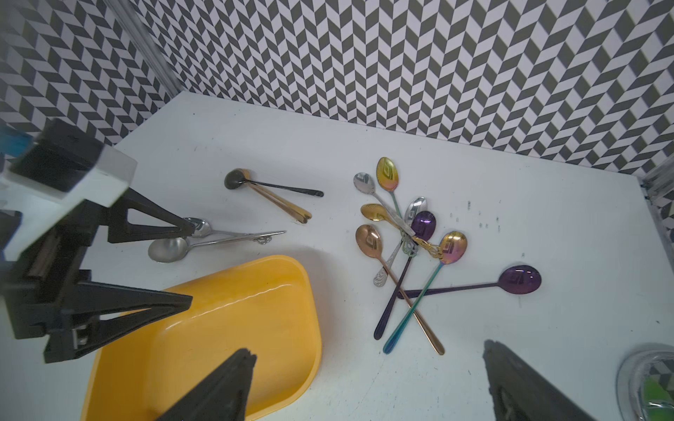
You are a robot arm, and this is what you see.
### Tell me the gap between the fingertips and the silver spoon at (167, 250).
~43.0 centimetres

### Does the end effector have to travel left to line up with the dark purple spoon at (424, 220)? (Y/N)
N

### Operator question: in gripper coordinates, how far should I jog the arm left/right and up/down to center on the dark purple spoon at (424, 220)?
right by 12.0 centimetres, down by 9.4 centimetres

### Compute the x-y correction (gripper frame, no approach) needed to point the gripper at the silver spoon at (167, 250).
left by 31.3 centimetres, down by 13.2 centimetres

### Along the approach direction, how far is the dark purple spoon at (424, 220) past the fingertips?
~29.7 centimetres

